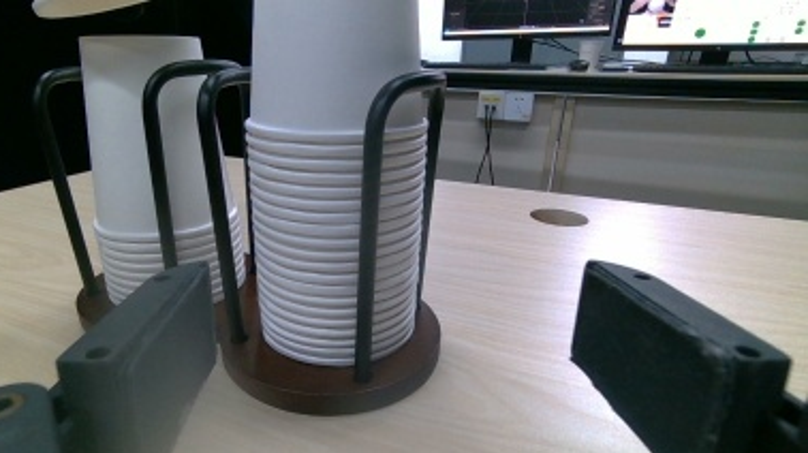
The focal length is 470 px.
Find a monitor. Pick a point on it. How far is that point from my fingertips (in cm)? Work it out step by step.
Where the fingertips would meet: pixel (390, 282), depth: about 11.2 cm
Monitor: pixel (541, 24), depth: about 172.3 cm
Ahead = object depth - fingertip depth = 172.3 - 11.2 = 161.1 cm
Right of the fingertips: about 69.2 cm
Down from the fingertips: about -86.9 cm
Distance = sqrt(ahead^2 + right^2 + down^2) = sqrt(161.1^2 + 69.2^2 + (-86.9)^2) = 195.7 cm
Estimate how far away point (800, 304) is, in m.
0.273
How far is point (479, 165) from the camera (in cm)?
165.1
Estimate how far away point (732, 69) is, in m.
1.317
